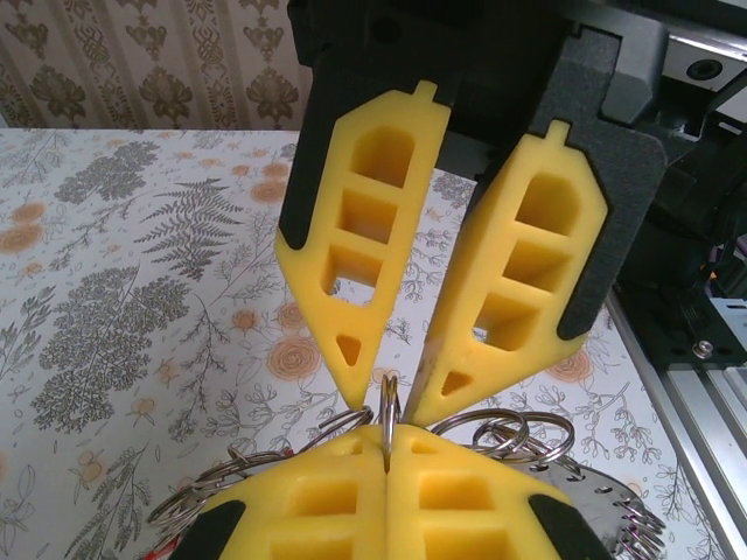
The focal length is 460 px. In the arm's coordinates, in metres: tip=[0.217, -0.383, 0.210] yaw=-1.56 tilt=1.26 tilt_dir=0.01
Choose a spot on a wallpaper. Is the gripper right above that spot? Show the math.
Wallpaper: pixel (159, 349)
Going straight down, the gripper lands: below the picture
Gap right in the picture ≈ -0.168 m
Gap up in the picture ≈ 0.168 m
Picture right, in the arm's axes = (cos(yaw), sin(yaw)) = (cos(-1.56), sin(-1.56)) = (0.011, -1.000)
Picture up, in the arm's axes = (-sin(yaw), cos(yaw)) = (1.000, 0.011)
Move = gap right × picture right + gap up × picture up = -0.168 × (0.011, -1.000) + 0.168 × (1.000, 0.011) = (0.166, 0.170) m
New position = tip + move = (0.217, -0.383) + (0.166, 0.170) = (0.383, -0.213) m
Length of the move = √(0.166² + 0.170²) = 0.238 m
Lined up (within 0.02 m)? 0.238 ≥ 0.02, so no
